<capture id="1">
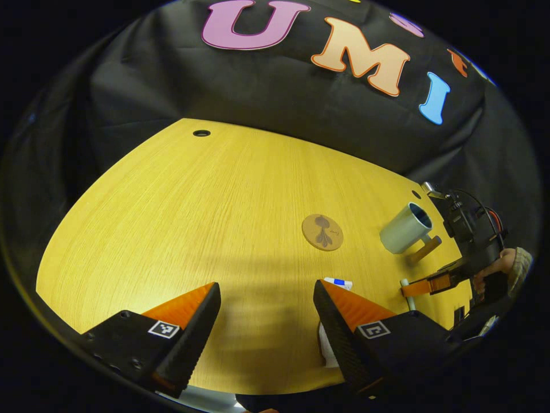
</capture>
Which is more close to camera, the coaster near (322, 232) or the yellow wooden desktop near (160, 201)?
The yellow wooden desktop

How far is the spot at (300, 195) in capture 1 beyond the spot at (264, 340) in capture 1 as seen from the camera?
0.221m

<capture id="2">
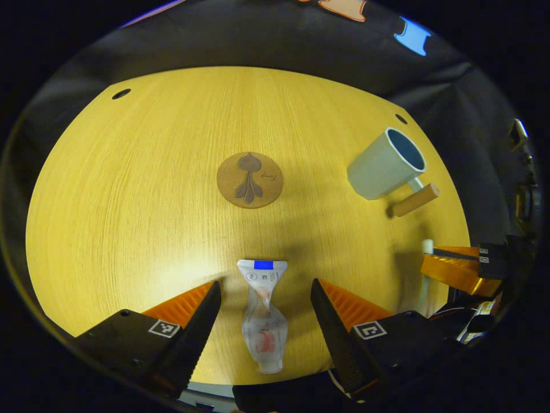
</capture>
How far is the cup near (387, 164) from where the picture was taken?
0.186m

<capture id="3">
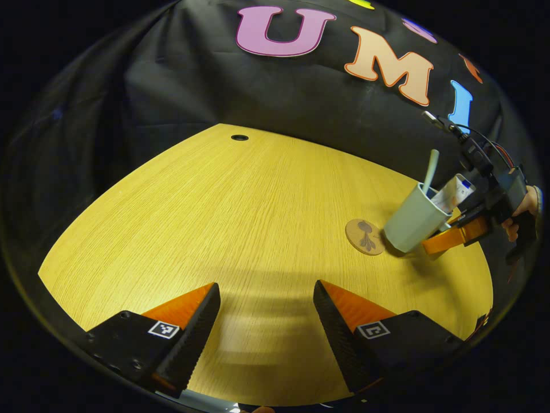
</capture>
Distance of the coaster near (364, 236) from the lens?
0.290m

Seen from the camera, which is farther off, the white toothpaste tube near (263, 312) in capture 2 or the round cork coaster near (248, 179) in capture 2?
The round cork coaster

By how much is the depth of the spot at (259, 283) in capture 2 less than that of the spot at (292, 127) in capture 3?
0.450m

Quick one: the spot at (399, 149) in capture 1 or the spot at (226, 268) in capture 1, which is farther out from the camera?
The spot at (399, 149) in capture 1

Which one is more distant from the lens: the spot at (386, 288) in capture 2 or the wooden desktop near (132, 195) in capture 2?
The spot at (386, 288) in capture 2

